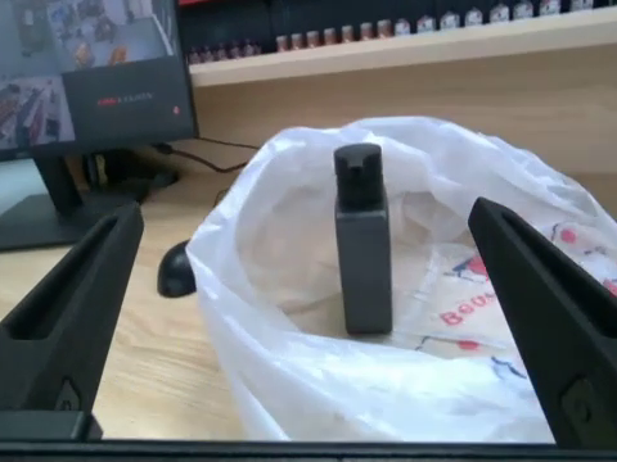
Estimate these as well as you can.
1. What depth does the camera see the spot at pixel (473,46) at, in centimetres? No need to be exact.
roughly 42 cm
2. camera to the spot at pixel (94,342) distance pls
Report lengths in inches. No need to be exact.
roughly 3 in
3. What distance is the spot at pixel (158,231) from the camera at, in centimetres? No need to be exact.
roughly 55 cm
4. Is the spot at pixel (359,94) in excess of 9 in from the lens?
yep
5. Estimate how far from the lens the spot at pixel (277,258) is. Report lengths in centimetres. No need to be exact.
roughly 35 cm
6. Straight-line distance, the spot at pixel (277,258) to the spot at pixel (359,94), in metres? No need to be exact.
roughly 0.32 m
